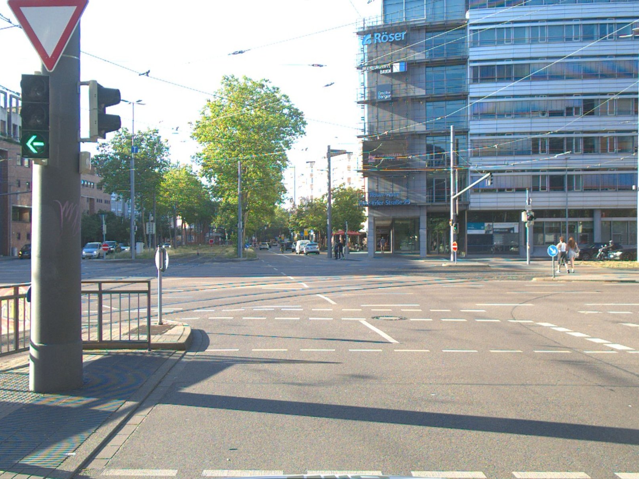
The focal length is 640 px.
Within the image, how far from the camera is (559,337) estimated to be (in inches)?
434

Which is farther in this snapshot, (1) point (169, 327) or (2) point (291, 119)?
(2) point (291, 119)

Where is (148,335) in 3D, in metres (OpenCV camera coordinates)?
(-2.69, 1.45, 10.10)

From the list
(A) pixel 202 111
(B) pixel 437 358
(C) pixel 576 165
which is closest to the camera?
(B) pixel 437 358

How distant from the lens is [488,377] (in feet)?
25.3

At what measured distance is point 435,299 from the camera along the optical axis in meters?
17.6

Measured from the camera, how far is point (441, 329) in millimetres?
11923

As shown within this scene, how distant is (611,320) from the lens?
44.4 feet

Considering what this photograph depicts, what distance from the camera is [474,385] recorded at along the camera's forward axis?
719cm

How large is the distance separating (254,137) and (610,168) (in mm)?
34829

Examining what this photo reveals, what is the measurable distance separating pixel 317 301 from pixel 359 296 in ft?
6.75

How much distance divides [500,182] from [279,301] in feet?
153

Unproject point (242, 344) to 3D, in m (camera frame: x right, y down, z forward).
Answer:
(-1.19, 1.54, 9.94)

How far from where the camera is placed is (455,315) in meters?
14.2

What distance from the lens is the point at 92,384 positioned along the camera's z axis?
276 inches

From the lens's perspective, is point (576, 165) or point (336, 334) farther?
point (576, 165)

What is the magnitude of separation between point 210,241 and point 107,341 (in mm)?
69998

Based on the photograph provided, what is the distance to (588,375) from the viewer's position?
7.85m

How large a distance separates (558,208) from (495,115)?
33.3 ft

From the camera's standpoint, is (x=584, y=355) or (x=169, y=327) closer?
(x=584, y=355)

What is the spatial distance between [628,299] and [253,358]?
43.7ft

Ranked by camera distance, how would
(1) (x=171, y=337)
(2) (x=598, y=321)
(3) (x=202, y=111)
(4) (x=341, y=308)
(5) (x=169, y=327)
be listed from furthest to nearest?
(3) (x=202, y=111) → (4) (x=341, y=308) → (2) (x=598, y=321) → (5) (x=169, y=327) → (1) (x=171, y=337)

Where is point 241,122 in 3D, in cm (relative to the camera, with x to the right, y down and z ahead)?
(-846, -1211, 6962)
